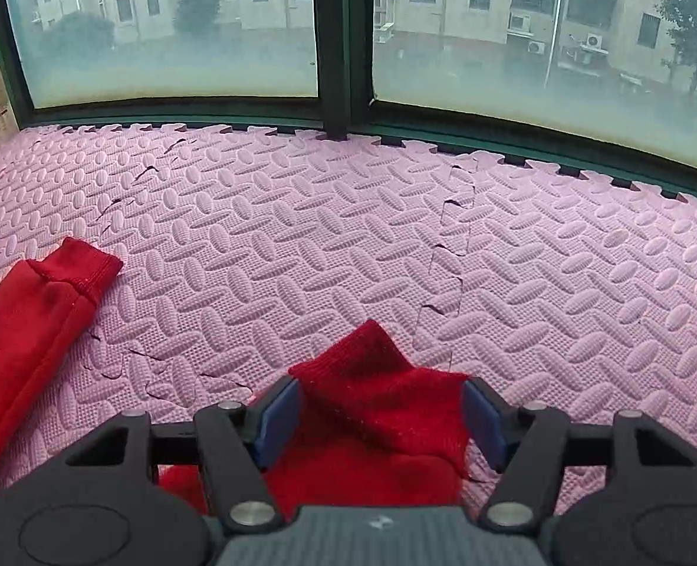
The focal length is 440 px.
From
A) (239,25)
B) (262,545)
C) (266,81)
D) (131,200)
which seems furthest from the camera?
(266,81)

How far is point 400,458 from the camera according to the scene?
16.4cm

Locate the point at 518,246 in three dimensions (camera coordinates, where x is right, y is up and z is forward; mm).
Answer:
(119, 26, 292)

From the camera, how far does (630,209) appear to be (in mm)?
321

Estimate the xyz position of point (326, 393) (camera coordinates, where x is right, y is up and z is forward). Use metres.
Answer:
(-0.010, -0.048, 0.185)

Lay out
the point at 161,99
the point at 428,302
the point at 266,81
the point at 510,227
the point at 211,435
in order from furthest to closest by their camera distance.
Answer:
the point at 161,99, the point at 266,81, the point at 510,227, the point at 428,302, the point at 211,435

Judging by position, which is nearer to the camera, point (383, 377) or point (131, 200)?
point (383, 377)

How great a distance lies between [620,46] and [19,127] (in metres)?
0.87

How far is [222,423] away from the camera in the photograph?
89mm

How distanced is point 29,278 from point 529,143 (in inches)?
17.90

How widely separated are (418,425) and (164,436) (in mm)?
116

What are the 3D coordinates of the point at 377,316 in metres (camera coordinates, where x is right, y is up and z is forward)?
(0.017, -0.019, 0.254)

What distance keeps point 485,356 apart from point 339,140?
0.889 ft

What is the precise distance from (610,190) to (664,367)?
19.7 cm

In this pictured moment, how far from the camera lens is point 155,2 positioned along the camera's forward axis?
1.382 feet

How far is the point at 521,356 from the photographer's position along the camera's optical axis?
8.94 inches

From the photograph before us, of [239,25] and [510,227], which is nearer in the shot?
[510,227]

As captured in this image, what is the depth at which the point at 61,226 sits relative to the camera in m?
0.34

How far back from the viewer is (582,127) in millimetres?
387

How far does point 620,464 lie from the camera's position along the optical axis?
0.197 feet

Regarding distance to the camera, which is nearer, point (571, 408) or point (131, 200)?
point (571, 408)

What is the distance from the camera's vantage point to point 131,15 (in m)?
0.44

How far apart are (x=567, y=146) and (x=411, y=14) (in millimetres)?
204
